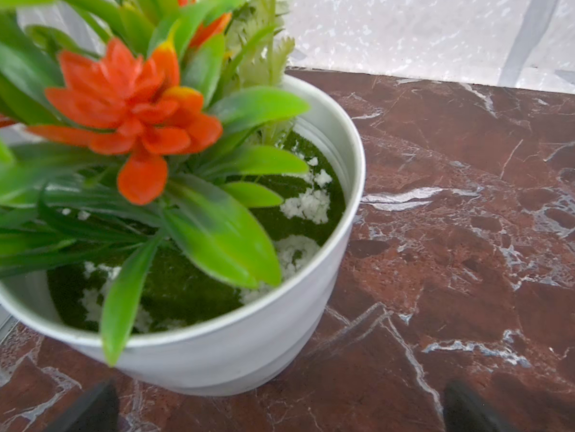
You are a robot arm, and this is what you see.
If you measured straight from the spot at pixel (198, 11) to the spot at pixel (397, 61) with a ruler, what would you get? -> Roughly 0.379 m.
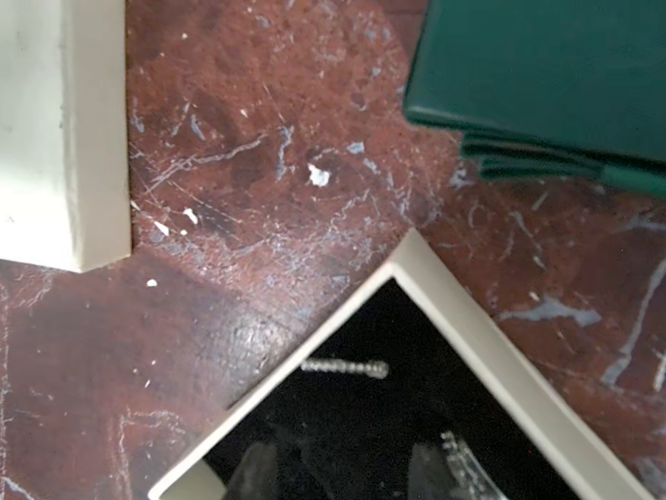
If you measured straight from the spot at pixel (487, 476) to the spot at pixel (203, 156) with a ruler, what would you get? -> Roughly 0.105 m.
